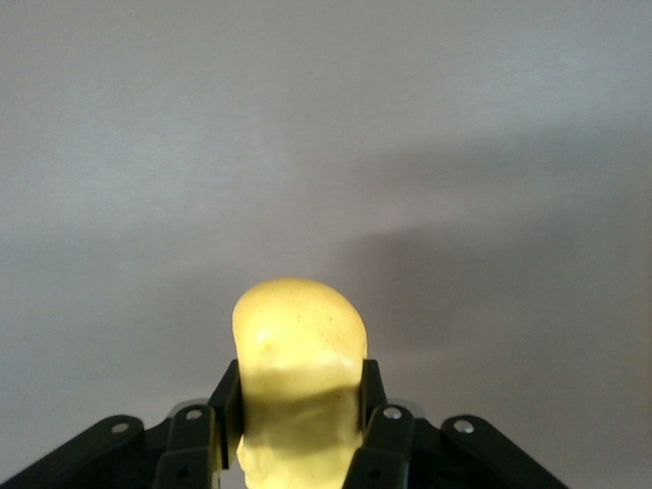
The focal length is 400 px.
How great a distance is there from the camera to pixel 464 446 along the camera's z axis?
0.100m

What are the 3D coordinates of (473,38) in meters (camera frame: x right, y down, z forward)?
(0.095, -0.139, 0.258)

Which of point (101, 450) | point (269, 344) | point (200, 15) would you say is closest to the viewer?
point (101, 450)

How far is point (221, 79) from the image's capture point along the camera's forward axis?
267 millimetres

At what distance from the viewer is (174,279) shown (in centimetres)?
29.5

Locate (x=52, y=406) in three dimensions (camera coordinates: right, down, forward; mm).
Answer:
(-225, 129, 319)

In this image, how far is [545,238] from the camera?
0.281 metres

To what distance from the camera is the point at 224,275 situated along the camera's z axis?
0.962 feet

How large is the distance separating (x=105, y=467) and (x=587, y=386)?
1.084 feet

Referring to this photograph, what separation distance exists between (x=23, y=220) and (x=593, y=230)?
0.414 metres

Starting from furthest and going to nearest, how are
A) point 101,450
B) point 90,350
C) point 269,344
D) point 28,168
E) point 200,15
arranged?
point 90,350 → point 28,168 → point 200,15 → point 269,344 → point 101,450

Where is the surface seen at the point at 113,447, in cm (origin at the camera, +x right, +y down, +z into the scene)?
(-5.5, 5.1, 10.0)

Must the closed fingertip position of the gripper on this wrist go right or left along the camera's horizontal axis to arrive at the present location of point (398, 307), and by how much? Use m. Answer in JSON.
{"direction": "right", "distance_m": 0.062}

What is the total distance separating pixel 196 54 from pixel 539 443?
388 mm

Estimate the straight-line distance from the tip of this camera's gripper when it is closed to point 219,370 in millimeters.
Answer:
165

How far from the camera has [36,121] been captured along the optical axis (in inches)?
10.85

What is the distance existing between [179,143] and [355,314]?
7.67 inches

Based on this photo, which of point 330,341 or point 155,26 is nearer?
point 330,341

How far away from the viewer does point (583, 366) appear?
298mm

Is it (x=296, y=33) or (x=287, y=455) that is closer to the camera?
(x=287, y=455)

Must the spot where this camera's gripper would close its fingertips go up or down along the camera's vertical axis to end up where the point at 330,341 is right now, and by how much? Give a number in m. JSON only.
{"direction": "up", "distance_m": 0.029}

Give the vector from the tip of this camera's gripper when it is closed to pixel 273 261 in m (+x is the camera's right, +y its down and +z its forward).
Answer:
(-0.030, -0.053, 0.126)

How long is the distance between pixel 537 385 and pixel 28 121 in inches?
16.60

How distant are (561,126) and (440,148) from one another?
0.083m

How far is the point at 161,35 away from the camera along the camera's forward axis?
0.861ft

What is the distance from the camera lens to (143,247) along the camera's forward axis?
291 mm

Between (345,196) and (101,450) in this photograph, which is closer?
(101,450)
